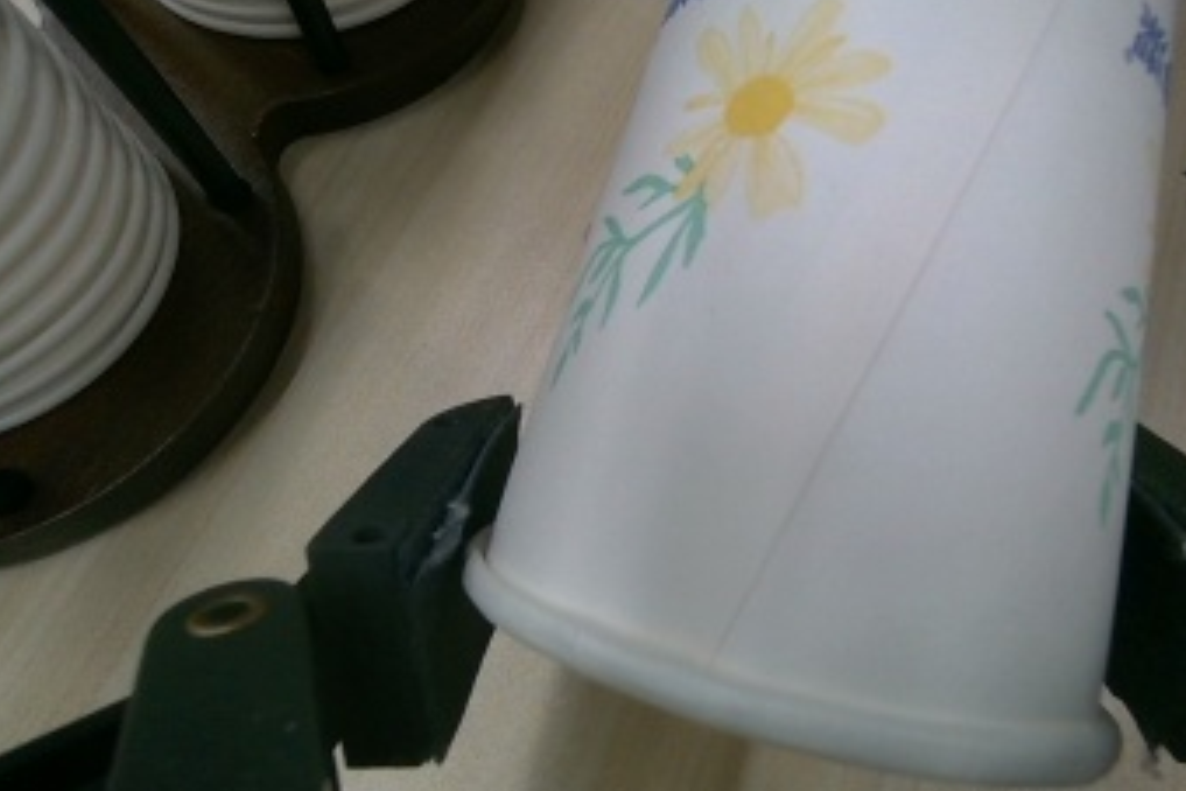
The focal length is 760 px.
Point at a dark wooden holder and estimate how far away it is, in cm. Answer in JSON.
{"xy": [54, 477], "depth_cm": 12.7}
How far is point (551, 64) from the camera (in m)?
0.183
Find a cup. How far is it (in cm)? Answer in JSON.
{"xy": [802, 544], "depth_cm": 4.9}
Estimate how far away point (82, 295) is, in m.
0.123
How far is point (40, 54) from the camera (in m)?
0.114
